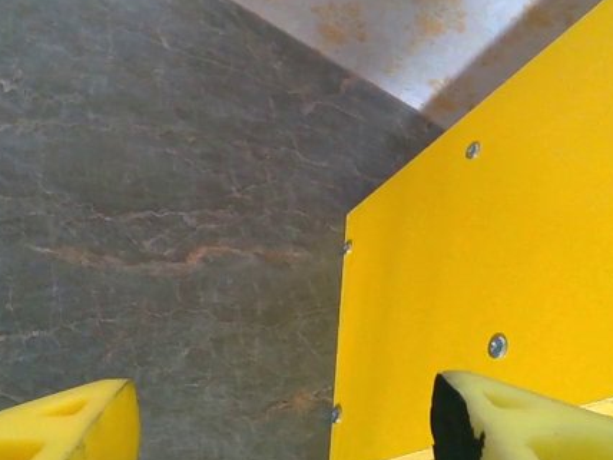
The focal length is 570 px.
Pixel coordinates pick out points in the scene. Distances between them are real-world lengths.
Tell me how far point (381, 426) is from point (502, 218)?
0.13 meters

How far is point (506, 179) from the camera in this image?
1.012ft

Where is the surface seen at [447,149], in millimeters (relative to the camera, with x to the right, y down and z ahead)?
(92, -53, 371)

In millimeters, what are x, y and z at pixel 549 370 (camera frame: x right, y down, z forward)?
(99, 57, 239)

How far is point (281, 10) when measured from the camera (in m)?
0.53

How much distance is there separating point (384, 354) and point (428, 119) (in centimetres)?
33.9

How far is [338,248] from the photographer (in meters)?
0.44

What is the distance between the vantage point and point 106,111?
381 millimetres

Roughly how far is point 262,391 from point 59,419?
281 millimetres

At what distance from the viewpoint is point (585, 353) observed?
228 mm

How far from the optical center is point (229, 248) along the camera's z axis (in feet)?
1.26

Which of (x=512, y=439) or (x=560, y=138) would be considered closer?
(x=512, y=439)

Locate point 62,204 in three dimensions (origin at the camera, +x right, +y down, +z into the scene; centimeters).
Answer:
(-14.7, -1.6, 33.1)

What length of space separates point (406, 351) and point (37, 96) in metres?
0.28

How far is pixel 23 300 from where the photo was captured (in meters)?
0.29

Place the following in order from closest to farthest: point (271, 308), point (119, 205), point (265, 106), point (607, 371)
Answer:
point (607, 371) → point (119, 205) → point (271, 308) → point (265, 106)

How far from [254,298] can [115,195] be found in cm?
11.2

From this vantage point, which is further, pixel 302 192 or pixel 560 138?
pixel 302 192

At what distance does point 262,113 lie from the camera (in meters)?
0.47

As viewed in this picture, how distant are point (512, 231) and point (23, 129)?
0.29m

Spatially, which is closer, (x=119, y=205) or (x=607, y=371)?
(x=607, y=371)

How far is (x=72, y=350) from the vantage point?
297 millimetres

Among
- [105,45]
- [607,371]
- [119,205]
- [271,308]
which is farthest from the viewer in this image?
[105,45]
